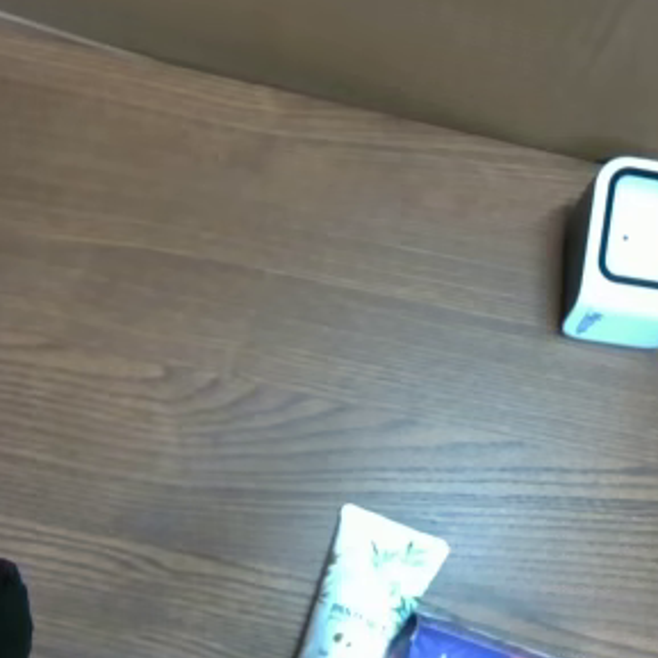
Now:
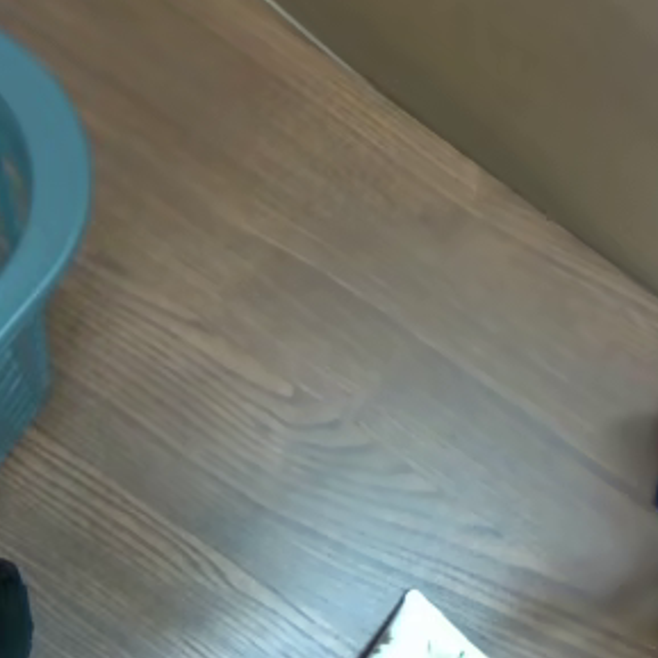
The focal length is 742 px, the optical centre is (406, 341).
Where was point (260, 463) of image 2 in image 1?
[155, 447]
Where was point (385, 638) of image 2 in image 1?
[332, 559]
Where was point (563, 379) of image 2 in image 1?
[426, 253]
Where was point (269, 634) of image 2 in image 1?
[222, 598]
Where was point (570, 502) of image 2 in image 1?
[474, 364]
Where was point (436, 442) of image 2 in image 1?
[320, 361]
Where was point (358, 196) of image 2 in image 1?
[160, 165]
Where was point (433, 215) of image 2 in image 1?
[241, 152]
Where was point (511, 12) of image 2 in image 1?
out of view
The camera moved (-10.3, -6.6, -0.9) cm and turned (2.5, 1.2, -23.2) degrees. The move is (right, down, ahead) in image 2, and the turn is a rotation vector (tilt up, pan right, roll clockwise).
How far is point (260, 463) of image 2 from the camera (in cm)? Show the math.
Same point in image 1: (155, 447)
Lens distortion: small
With the camera's turn undone = (155, 447) rotated by (-2.5, -1.2, 23.2) degrees = (109, 368)
Shift in x = 109 - 260 = -151 px
Pixels from centre = 109 - 406 = -297 px
Depth = (focal length × move right - pixels from centre × move ahead) / shift = (742 × (-10.3) - (-297) × (-0.9)) / (-151) = (-7642.6 - 267.3) / (-151) = -7909.9 / (-151) = 52.4 cm
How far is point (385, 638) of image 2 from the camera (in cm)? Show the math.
Same point in image 1: (332, 559)
Lens distortion: small
With the camera's turn undone = (332, 559) rotated by (-2.5, -1.2, 23.2) degrees = (228, 544)
Shift in x = 228 - 385 = -157 px
Pixels from centre = 228 - 406 = -178 px
Depth = (focal length × move right - pixels from centre × move ahead) / shift = (742 × (-10.3) - (-178) × (-0.9)) / (-157) = (-7642.6 - 160.2) / (-157) = -7802.8 / (-157) = 49.7 cm
